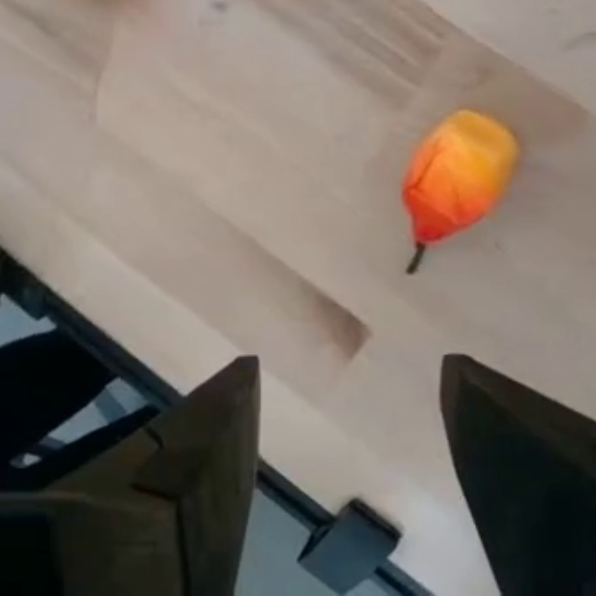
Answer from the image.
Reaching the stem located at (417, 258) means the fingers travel 2.8 centimeters to the right, 0.0 centimeters up and 7.2 centimeters forward.
